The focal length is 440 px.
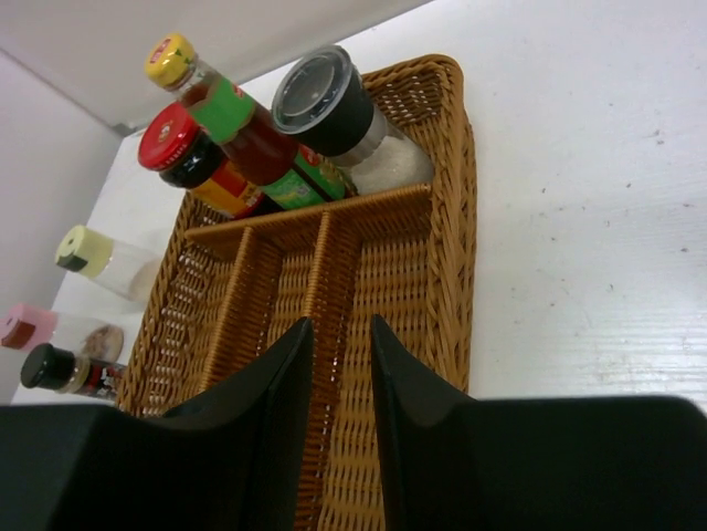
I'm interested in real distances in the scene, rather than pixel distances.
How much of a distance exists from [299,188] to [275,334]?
12.8 centimetres

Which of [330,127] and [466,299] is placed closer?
[330,127]

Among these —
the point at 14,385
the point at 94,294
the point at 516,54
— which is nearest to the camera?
the point at 516,54

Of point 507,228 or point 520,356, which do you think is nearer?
point 520,356

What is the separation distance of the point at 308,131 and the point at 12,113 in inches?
27.40

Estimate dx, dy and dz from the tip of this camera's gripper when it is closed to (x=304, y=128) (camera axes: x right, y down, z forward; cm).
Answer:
(-2.6, -10.3, 11.0)

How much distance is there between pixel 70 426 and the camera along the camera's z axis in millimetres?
35

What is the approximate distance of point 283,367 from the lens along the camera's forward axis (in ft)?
0.34

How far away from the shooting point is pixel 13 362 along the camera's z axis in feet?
2.13

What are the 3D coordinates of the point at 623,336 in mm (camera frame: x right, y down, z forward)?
(156, 39, 250)

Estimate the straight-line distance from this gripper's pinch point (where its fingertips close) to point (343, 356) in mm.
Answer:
187

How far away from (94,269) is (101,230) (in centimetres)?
25.7

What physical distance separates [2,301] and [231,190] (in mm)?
524

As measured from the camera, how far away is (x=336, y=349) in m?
0.32

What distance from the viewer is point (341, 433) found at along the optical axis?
307 millimetres

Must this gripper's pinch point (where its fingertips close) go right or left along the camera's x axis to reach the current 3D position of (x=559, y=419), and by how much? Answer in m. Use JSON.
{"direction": "right", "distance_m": 0.020}

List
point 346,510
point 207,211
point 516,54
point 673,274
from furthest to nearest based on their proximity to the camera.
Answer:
1. point 207,211
2. point 516,54
3. point 346,510
4. point 673,274

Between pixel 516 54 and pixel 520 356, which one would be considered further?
pixel 516 54

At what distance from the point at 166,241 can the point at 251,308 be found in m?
0.25

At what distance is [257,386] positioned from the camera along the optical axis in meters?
0.09

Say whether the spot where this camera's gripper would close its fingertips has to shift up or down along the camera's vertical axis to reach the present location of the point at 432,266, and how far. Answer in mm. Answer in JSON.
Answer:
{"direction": "up", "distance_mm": 21}

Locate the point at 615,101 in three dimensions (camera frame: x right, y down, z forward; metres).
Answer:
(0.189, -0.122, 0.311)

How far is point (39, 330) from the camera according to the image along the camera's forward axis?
0.44 meters

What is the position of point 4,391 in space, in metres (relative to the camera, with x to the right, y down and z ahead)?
(-0.521, 0.181, 0.638)

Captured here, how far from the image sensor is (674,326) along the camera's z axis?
0.24 meters

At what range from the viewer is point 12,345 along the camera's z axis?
1.438ft

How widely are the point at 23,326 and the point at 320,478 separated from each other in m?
0.35
